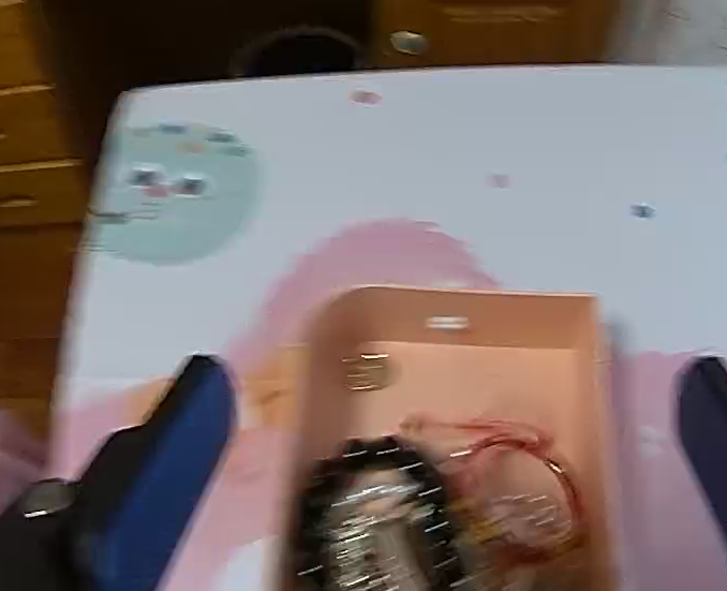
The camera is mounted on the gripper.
What distance separates the surface at (654, 542) from the camera? Reply in plain English.

The camera is 26.6 cm from the surface at (654, 542).

The surface at (429, 152) from the surface at (326, 183), distance? Reply in plain English.

6.9 cm or so.

camera to the surface at (498, 385) distance pls
Reply in plain English.

It's about 31.3 cm away.

